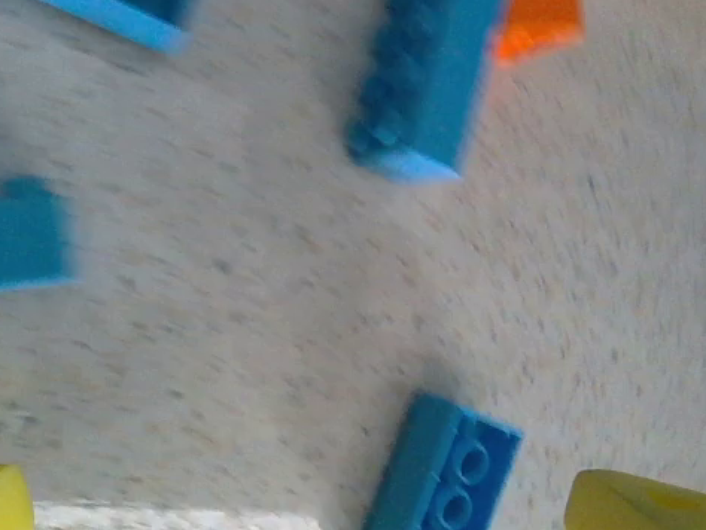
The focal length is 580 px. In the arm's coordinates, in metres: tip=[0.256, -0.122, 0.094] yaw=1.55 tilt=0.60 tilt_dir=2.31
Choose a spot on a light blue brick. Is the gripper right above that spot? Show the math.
Light blue brick: at (438, 502)
Going straight down, the gripper lands at: (170, 383)
Gap right in the image ≈ 0.081 m
Gap up in the image ≈ -0.041 m
Image right, in the arm's axes = (cos(yaw), sin(yaw)) = (cos(1.55), sin(1.55)) = (0.021, 1.000)
Image up, in the arm's axes = (-sin(yaw), cos(yaw)) = (-1.000, 0.021)
Move = gap right × image right + gap up × image up = 0.081 × (0.021, 1.000) + (-0.041) × (-1.000, 0.021) = (0.043, 0.080) m
New position = tip + move = (0.256, -0.122) + (0.043, 0.080) = (0.299, -0.042) m
Length of the move = √(0.043² + 0.080²) = 0.091 m
Lined up (within 0.02 m)? 0.091 ≥ 0.02, so no
